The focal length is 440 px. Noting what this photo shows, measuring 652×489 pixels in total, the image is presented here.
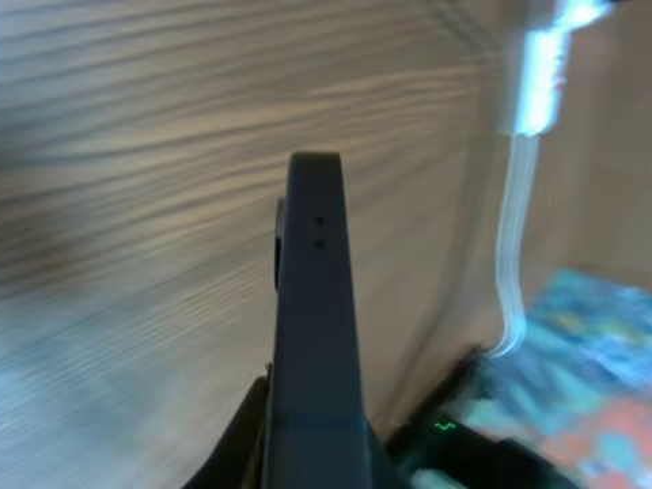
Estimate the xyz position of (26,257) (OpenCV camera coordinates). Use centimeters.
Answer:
(-11.6, 0.5, 16.4)

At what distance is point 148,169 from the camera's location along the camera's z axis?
0.630 ft

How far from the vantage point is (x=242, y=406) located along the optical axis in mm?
77

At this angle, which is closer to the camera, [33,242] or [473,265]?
[33,242]

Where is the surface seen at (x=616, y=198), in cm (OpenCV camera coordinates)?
(51.0, -8.0, 79.3)

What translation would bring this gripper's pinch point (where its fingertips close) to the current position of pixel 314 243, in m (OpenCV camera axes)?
(0.002, -0.034, -0.006)

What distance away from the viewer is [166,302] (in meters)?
0.218

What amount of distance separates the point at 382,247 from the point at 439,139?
0.106m

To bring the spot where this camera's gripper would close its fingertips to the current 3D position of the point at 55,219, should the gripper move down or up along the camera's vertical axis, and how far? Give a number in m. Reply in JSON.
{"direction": "up", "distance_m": 0.044}

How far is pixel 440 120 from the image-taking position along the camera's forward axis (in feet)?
1.210

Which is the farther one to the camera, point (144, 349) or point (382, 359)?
point (382, 359)

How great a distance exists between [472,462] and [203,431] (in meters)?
0.297

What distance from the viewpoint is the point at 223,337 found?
254 millimetres

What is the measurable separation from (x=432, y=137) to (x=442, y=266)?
0.142 metres

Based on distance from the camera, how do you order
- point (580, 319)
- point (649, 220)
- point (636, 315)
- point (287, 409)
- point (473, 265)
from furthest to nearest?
point (580, 319) > point (636, 315) > point (649, 220) > point (473, 265) > point (287, 409)

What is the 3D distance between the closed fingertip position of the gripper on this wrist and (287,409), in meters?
0.032

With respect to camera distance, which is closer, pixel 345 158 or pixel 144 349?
pixel 144 349

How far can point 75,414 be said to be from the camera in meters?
0.197

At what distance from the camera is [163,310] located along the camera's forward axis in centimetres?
21.8

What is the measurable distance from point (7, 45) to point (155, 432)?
19.3 centimetres

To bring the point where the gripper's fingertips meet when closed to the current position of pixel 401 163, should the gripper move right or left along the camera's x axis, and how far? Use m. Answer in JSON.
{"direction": "right", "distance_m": 0.063}

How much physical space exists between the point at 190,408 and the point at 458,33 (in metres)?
0.335

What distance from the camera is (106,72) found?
16.9 cm

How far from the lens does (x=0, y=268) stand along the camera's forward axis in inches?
6.26

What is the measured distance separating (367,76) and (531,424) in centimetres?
106.2

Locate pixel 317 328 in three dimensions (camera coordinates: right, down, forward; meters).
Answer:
(-0.002, 0.014, 0.076)

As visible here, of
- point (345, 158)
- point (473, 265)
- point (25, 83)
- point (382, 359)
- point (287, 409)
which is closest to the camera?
point (287, 409)
